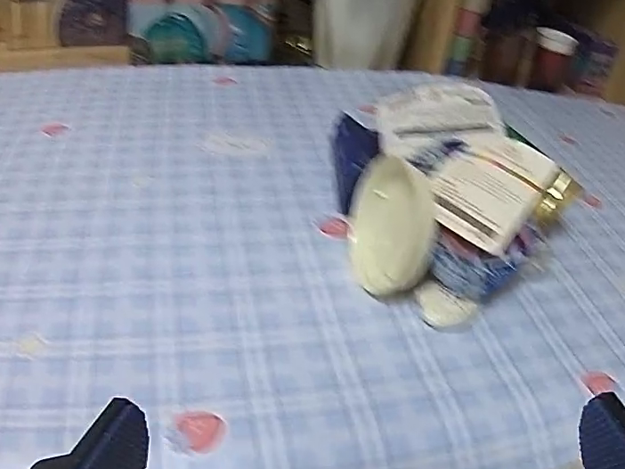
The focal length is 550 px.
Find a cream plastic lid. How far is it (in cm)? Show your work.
Pixel: (395, 224)
Endpoints: (393, 157), (393, 293)
Size in pixels = 293 - 157 = 136 px
Actual size ≈ 9.0 cm
Distance = focal length * actual size / size in pixels = 550 * 9.0 / 136 = 36.4 cm
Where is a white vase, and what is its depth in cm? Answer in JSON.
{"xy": [361, 22], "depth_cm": 73.5}
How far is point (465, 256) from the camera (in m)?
0.354
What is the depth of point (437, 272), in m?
0.357
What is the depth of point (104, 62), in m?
0.715
